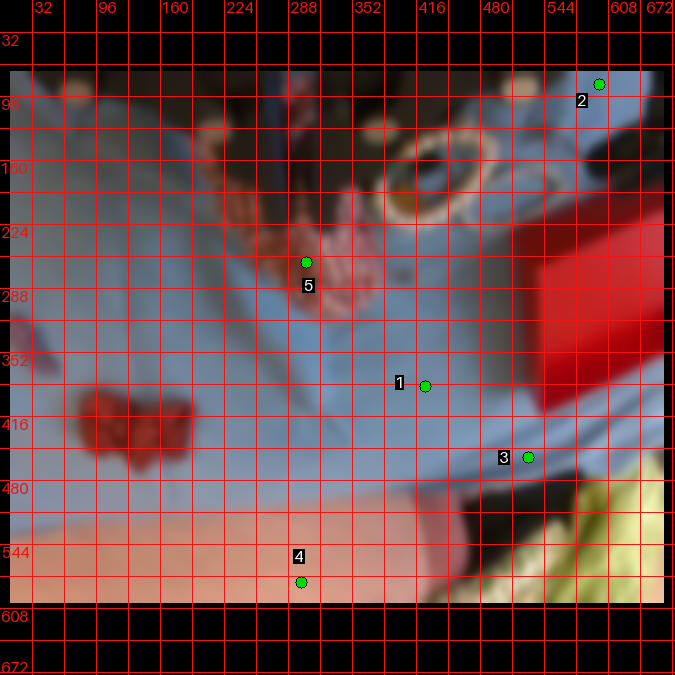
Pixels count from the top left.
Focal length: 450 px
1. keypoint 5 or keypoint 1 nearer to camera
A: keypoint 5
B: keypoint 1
A
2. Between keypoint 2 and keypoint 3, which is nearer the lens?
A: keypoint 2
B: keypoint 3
A
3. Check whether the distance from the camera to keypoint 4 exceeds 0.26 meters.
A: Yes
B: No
A
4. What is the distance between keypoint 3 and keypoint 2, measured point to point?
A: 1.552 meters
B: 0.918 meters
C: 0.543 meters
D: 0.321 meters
C
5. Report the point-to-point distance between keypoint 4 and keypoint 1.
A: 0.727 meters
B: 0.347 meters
B
